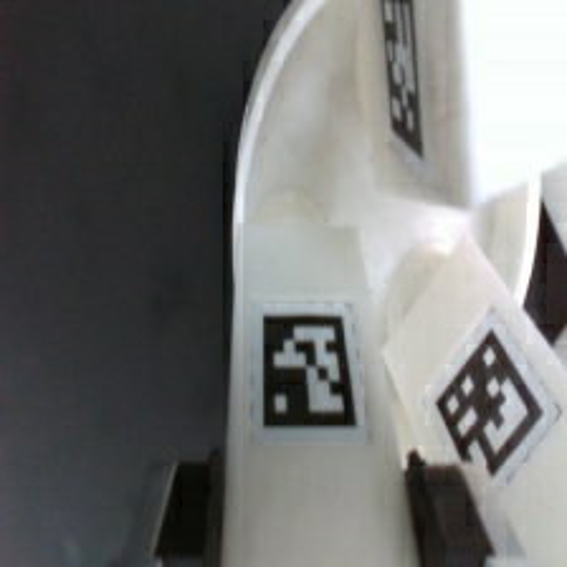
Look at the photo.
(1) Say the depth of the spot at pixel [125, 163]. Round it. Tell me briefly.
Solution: 15 cm or so.
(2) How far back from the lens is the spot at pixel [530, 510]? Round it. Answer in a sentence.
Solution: Its depth is about 9 cm.
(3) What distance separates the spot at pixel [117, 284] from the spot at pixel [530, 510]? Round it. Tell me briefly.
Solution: 14 cm
